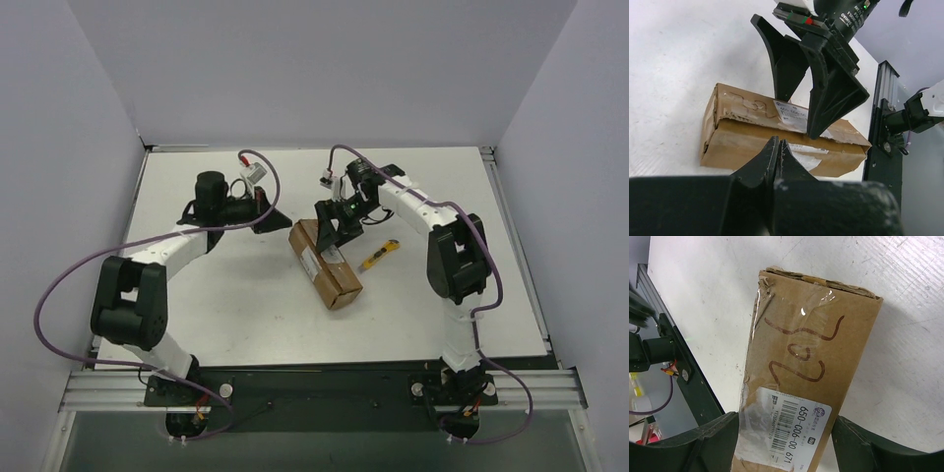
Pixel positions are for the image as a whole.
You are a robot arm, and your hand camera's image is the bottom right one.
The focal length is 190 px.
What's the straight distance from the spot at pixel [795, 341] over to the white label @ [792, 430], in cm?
Approximately 5 centimeters.
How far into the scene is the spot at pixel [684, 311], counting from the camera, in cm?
That's 40 centimeters.
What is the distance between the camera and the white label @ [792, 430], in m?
The white label @ [792, 430] sits about 0.12 meters away.
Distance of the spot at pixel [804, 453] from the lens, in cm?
I'd say 12 centimeters.
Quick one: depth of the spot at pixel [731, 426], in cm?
11 centimeters from the camera.
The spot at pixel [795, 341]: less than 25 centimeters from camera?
yes
